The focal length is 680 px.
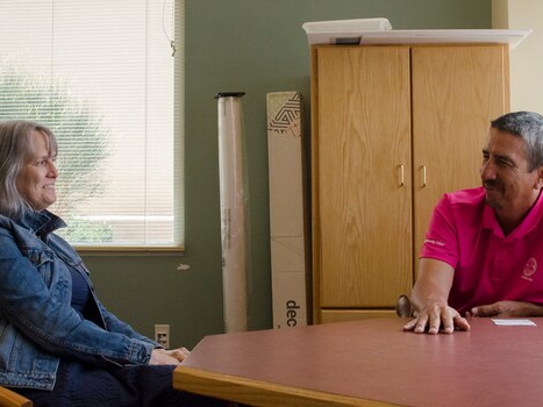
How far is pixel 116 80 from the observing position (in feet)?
12.6

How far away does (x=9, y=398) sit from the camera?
1308 millimetres

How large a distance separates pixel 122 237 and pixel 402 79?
178cm

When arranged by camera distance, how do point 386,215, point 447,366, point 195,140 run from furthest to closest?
1. point 195,140
2. point 386,215
3. point 447,366

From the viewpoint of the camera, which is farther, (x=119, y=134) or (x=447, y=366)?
(x=119, y=134)

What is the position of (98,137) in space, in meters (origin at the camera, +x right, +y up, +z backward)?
(-0.98, 0.37, -3.85)

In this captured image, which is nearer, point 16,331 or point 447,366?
point 447,366

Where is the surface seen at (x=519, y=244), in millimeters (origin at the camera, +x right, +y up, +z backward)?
(698, -116, -1887)

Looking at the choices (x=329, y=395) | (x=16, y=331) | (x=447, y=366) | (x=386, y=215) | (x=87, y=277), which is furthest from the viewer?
(x=386, y=215)

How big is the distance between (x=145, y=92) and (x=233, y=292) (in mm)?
1264

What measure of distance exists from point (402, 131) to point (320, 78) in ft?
1.48

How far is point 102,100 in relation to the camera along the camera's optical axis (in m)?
3.85

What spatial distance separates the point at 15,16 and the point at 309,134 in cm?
183

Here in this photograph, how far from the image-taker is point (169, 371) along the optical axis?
159 cm

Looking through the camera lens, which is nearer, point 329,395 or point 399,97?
point 329,395

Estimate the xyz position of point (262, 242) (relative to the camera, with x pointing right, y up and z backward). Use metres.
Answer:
(-0.05, -0.21, -3.73)

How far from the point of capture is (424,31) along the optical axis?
2.95 meters

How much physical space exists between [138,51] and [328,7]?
1088mm

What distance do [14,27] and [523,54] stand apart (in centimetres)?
280

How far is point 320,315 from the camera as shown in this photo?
10.2 feet

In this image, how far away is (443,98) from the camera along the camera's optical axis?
10.1 ft

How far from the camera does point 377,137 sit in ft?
10.1

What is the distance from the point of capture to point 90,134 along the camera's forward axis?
386 centimetres
